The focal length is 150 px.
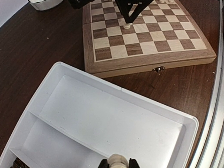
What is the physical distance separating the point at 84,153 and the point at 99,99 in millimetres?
99

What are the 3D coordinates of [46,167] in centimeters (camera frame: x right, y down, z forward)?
(-11.4, 14.3, 20.7)

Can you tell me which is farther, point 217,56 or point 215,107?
point 217,56

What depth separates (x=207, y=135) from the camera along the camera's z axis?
216 millimetres

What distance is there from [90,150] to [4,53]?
371mm

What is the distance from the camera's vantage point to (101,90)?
26.6cm

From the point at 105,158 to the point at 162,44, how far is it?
24.3 centimetres

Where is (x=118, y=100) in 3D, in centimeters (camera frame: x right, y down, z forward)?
(1.2, 2.9, 25.6)

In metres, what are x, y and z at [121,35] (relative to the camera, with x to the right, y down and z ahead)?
(0.021, -0.103, 0.300)

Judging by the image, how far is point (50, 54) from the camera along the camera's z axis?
325mm

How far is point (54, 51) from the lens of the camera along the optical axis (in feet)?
1.074

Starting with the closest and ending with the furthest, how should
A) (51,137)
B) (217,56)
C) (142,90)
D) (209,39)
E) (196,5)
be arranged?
1. (51,137)
2. (142,90)
3. (217,56)
4. (209,39)
5. (196,5)

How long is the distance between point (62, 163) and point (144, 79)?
0.212 m

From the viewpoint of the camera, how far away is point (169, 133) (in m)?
0.222

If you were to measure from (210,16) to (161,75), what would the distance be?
0.319 m

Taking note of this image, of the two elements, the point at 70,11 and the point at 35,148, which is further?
the point at 70,11

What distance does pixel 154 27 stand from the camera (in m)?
0.308

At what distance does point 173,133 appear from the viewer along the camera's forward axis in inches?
8.70

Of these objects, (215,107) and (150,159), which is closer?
(150,159)

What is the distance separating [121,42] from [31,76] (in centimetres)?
21.6

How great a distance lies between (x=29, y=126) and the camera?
232 millimetres

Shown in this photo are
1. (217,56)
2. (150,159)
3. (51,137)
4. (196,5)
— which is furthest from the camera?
(196,5)

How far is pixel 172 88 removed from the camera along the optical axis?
0.863ft
